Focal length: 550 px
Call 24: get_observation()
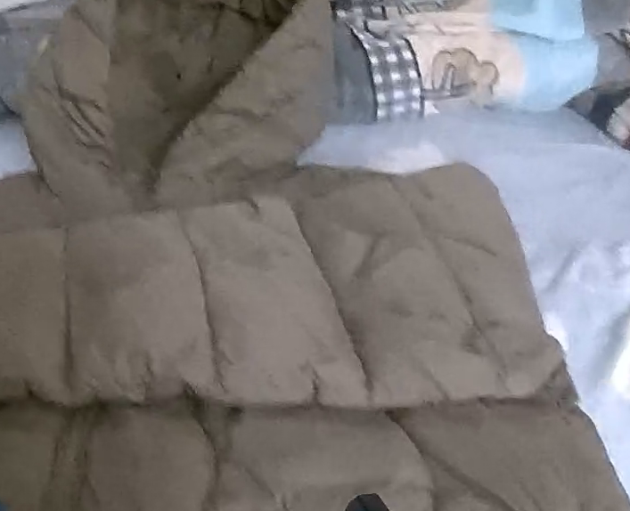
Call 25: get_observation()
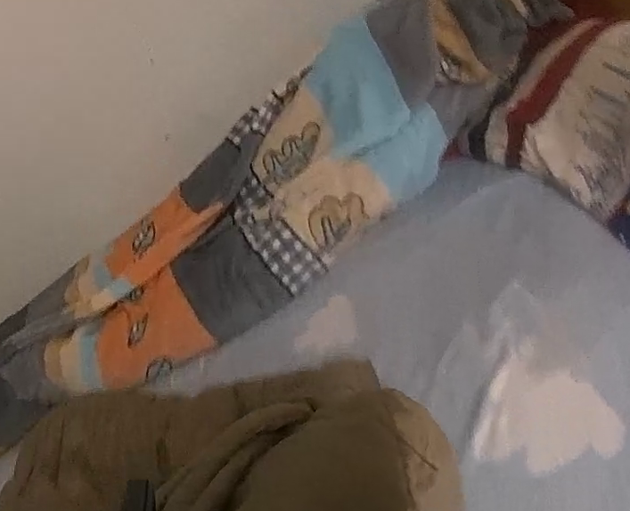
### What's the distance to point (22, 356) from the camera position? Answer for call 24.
23.0 centimeters

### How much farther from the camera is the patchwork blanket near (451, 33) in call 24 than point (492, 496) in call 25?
23.1 centimeters

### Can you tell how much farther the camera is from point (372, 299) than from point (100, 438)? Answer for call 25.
20.5 centimeters

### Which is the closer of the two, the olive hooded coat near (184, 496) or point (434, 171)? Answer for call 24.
The olive hooded coat near (184, 496)

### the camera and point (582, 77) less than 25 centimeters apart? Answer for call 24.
No

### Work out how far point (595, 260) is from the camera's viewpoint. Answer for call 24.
42.3 centimeters

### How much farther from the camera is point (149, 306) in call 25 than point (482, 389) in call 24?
49.6 centimeters

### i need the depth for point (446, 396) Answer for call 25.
47.2 centimeters

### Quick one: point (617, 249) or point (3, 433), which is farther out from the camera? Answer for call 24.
Point (617, 249)

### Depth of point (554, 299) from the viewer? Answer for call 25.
50.7 centimeters

